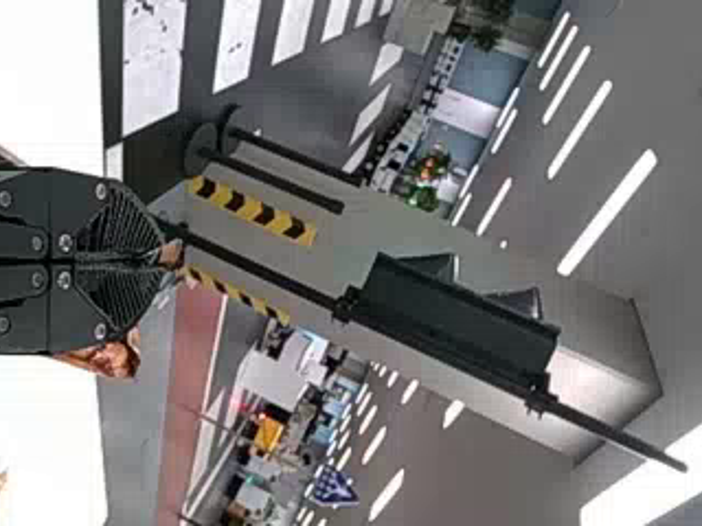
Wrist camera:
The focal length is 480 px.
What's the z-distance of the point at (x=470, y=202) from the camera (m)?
It's about 12.303 metres away.
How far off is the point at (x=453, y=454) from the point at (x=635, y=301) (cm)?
It comes to 289.0 centimetres.
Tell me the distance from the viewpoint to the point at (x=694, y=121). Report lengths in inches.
Roughly 133.9 inches from the viewpoint.
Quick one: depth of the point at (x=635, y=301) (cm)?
Depth: 308.2 centimetres.
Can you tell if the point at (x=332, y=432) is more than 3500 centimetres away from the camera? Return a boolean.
false
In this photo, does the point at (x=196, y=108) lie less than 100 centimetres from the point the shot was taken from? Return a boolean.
false
